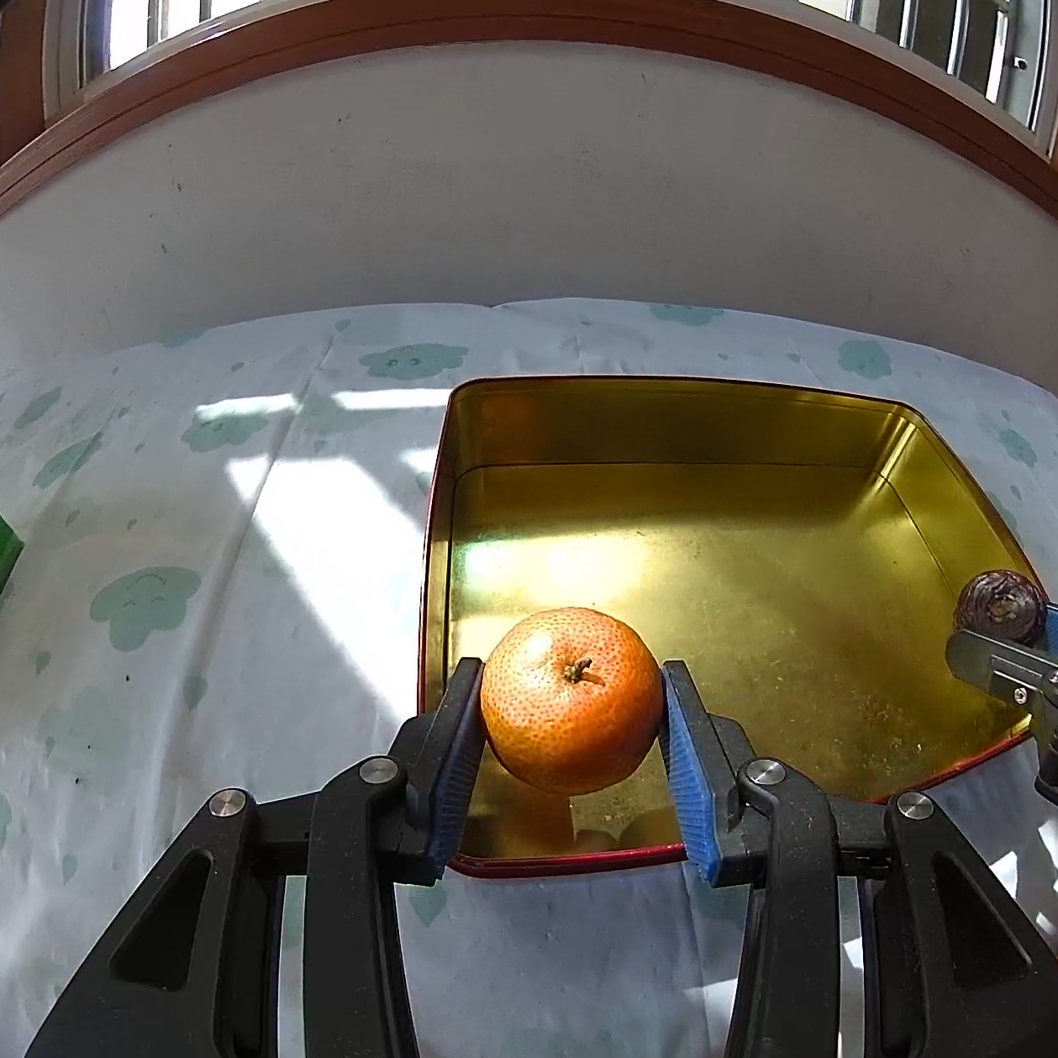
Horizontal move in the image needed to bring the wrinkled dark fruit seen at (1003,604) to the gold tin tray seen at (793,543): left.
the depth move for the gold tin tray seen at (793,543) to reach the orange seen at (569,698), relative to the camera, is closer
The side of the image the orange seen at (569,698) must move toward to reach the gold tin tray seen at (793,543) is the right.
